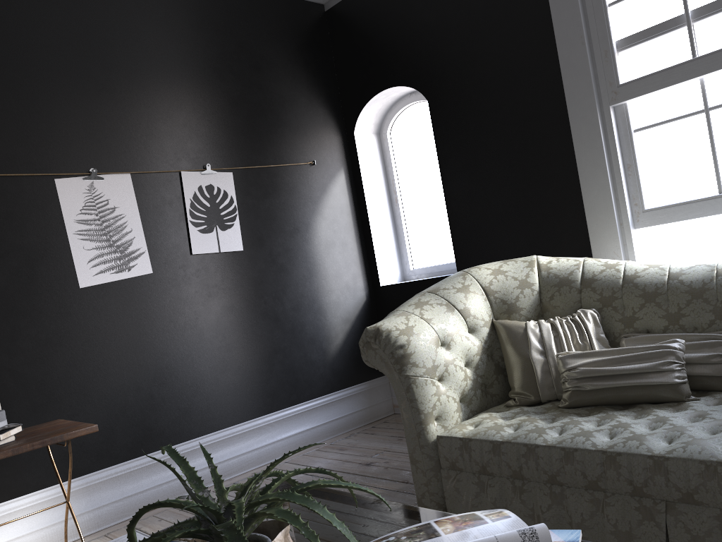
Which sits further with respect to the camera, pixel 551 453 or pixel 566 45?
pixel 566 45

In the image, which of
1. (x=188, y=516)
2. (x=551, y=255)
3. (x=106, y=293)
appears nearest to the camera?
(x=188, y=516)

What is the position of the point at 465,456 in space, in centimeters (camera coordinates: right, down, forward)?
(45, 74, 268)

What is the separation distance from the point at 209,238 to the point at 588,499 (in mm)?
2975

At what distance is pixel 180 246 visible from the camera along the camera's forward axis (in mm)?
4177

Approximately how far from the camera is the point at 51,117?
3.71 meters

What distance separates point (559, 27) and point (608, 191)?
102cm

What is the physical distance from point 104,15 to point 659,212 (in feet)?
11.8

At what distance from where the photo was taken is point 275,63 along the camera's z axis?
4894 mm

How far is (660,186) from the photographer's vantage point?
3.52m

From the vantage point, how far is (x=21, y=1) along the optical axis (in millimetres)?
3671

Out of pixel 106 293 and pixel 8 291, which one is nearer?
pixel 8 291

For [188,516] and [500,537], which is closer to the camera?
[500,537]

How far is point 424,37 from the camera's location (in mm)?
4605

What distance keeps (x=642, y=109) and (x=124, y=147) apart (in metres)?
3.14

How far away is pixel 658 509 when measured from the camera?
2098 mm

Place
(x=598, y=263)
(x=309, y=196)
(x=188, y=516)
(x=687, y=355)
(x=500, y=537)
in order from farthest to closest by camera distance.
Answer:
(x=309, y=196) → (x=188, y=516) → (x=598, y=263) → (x=687, y=355) → (x=500, y=537)

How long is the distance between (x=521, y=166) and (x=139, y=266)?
257cm

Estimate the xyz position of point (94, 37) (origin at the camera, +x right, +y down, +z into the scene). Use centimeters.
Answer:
(-168, -155, 394)

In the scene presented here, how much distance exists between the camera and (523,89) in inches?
161

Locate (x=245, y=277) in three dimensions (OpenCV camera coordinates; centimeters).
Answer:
(-83, -4, 449)

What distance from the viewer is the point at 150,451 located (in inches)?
153

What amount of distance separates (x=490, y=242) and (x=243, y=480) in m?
2.33
